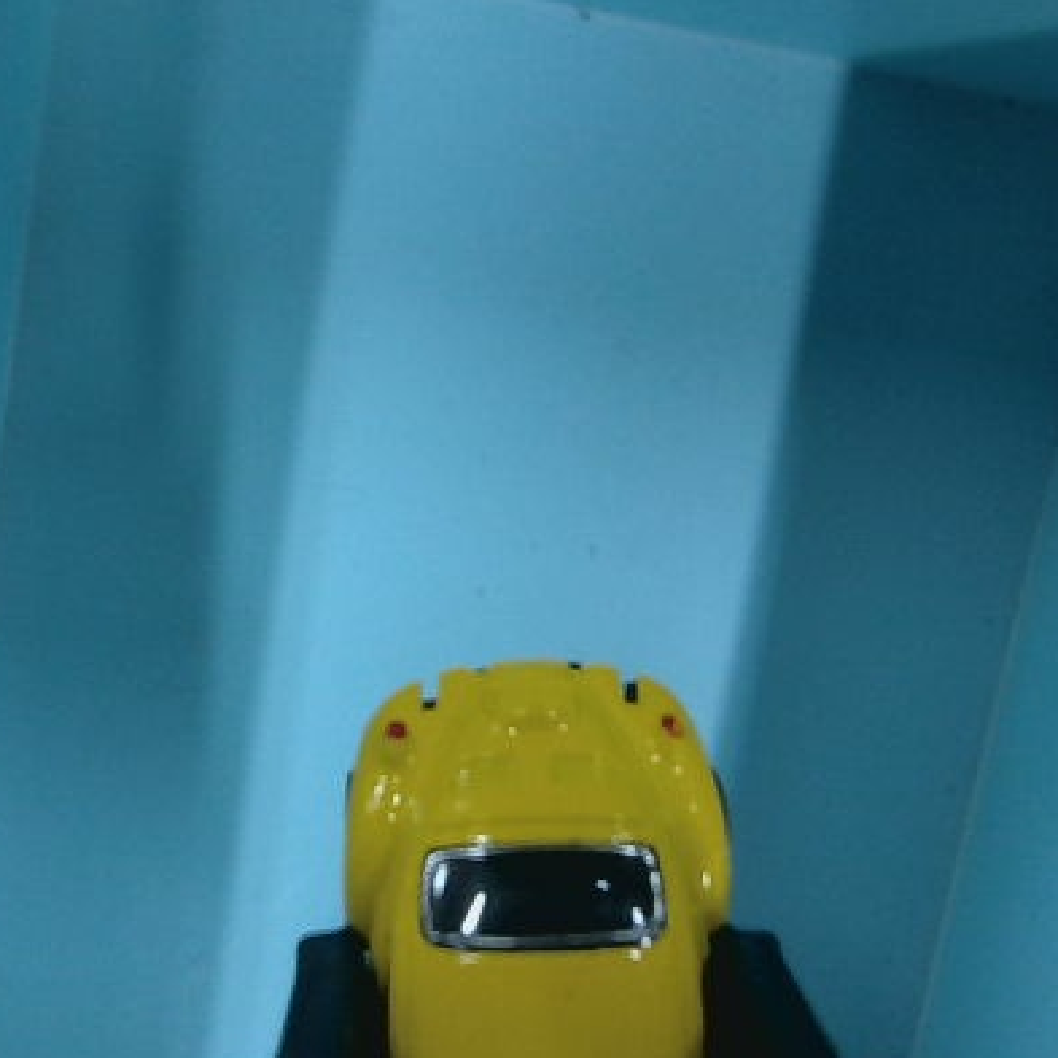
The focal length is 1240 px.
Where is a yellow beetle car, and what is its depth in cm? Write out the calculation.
Location: (537, 884)
Edge pixels: (359, 931), (709, 931)
Apparent size = 709 - 359 = 350 px
Actual size: about 4.1 cm
Depth = focal length * actual size / apparent size = 1240 * 4.1 / 350 = 14.5 cm
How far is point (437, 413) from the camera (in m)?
0.256
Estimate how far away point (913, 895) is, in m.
0.278
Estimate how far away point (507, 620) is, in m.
0.263
